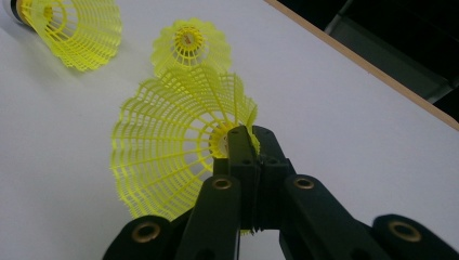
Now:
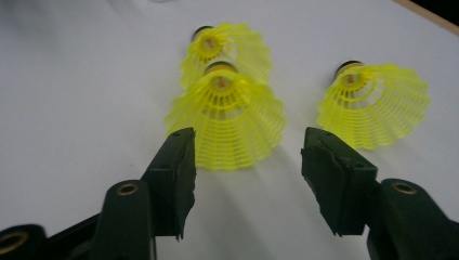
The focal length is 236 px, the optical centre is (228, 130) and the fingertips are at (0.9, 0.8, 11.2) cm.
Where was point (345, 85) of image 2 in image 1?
[184, 45]
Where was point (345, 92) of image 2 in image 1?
[185, 52]
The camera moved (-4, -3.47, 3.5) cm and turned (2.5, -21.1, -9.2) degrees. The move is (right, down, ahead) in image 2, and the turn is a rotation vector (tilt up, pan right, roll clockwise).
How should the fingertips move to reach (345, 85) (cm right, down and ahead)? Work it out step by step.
In image 1: (184, 45)
Lens distortion: small
Without the rotation = (184, 45) rotated by (-2.5, 21.1, 9.2) degrees = (285, 57)
Disparity in x = 285 - 345 = -60 px
Pixels from centre = 285 - 228 = 57 px
Depth = (focal length * move right - pixels from centre * move ahead) / disparity = (236 * (-4) - 57 * 3.5) / (-60) = (-944 - 199.5) / (-60) = -1143.5 / (-60) = 19.1 cm
Right of the camera = (x - centre x) * depth / focal length = (345 - 228) * 19.1 / 236 = 9.5 cm
Down from the camera = (y - centre y) * depth / focal length = (85 - 130) * 19.1 / 236 = -3.6 cm
From the fingertips = (right, down, depth) - fingertips = (9.5, -3.6, 19.1) - (0.9, 0.8, 11.2) = (8.6, -4.4, 7.9) cm
If I closed now, would that point be between the fingertips? no
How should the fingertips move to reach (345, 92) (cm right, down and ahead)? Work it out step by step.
In image 1: (185, 52)
Lens distortion: small
Without the rotation = (185, 52) rotated by (-2.5, 21.1, 9.2) degrees = (285, 64)
Disparity in x = 285 - 345 = -60 px
Pixels from centre = 285 - 228 = 57 px
Depth = (focal length * move right - pixels from centre * move ahead) / disparity = (236 * (-4) - 57 * 3.5) / (-60) = (-944 - 199.5) / (-60) = -1143.5 / (-60) = 19.1 cm
Right of the camera = (x - centre x) * depth / focal length = (345 - 228) * 19.1 / 236 = 9.5 cm
Down from the camera = (y - centre y) * depth / focal length = (92 - 130) * 19.1 / 236 = -3.1 cm
From the fingertips = (right, down, depth) - fingertips = (9.5, -3.1, 19.1) - (0.9, 0.8, 11.2) = (8.6, -3.9, 7.9) cm
If I closed now, would that point be between the fingertips? no
